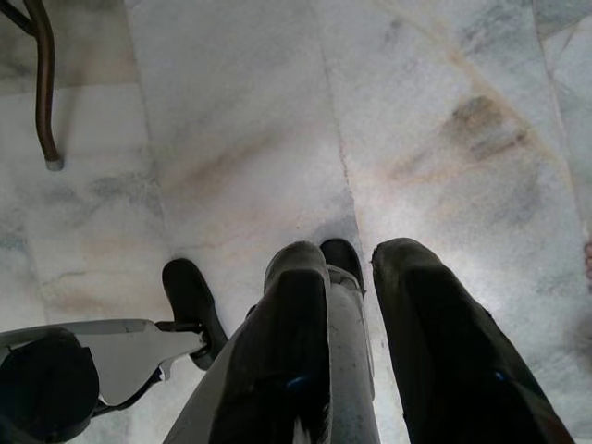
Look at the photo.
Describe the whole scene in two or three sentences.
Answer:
The camera looks down at a pale marble-like floor with grey and brown markings. Dark gripper fingers and grey parts reach in from the bottom edge, with more grey and black parts at the lower left. A bent brownish metal tube with a pale tip comes in at the upper left.
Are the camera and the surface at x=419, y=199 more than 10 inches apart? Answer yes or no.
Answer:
yes
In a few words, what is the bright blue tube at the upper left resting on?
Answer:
The floor, but the tube is brownish, not blue.
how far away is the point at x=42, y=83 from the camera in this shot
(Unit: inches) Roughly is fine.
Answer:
22 inches
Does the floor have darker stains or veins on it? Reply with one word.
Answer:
Yes
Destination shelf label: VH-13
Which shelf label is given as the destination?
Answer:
The destination shelf label is VH-13.
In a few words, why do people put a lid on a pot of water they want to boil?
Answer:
To trap heat and boil faster
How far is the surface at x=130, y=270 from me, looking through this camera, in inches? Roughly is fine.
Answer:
26 inches
